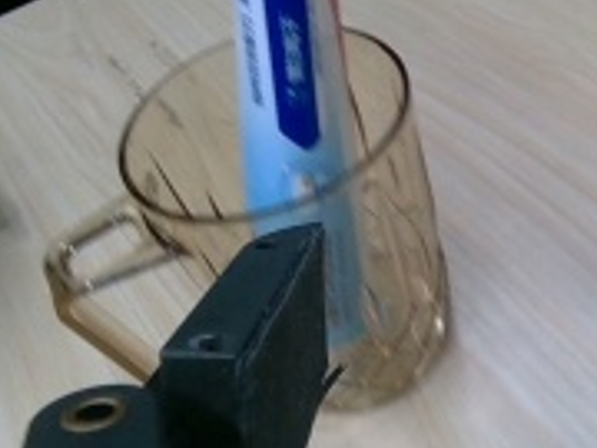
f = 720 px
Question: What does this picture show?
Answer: A dark gripper is in front of a transparent amber mug holding a blue and white tube-like package on a light wood-grain surface.

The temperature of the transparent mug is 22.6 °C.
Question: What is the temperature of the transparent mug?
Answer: The transparent mug's temperature is 22.6 °C.

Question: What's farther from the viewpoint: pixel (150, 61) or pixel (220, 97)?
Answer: Pixel (150, 61) is more distant.

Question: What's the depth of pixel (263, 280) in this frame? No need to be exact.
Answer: Looks like 87 mm.

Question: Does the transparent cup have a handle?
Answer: Yes, it does.

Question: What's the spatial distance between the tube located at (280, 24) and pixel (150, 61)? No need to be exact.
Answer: About 267 mm apart.

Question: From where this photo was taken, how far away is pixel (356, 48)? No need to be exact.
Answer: 207 mm or so.

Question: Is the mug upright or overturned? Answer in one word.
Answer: Upright

